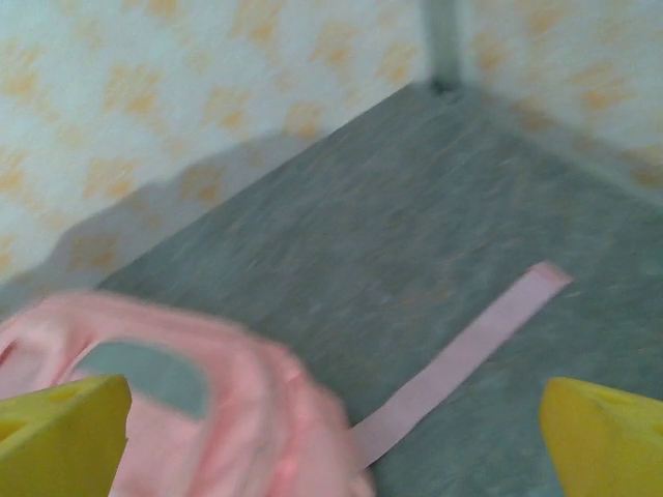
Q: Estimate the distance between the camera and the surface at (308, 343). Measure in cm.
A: 34.5
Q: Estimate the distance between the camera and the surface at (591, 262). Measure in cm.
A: 31.4
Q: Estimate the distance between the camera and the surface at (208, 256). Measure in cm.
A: 44.8
